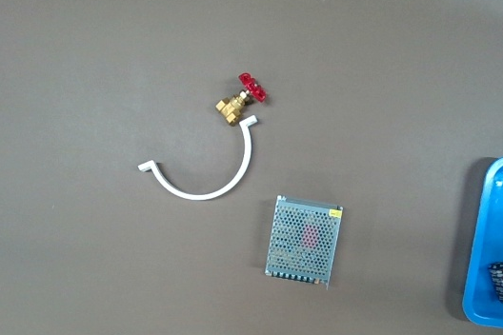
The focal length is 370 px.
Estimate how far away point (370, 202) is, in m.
0.588
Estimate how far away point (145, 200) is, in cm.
60.2
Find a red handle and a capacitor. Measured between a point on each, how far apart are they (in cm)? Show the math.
Red handle: at (249, 81), depth ≈ 53.7 cm
Capacitor: at (502, 278), depth ≈ 56.1 cm
Difference across the image ≈ 48.5 cm
Depth difference = 56.1 - 53.7 = 2.4 cm
Straight-line distance = √(difference across the image² + depth difference²) = √(48.5² + 2.4²) = 48.6 cm
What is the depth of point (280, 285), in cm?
60.8
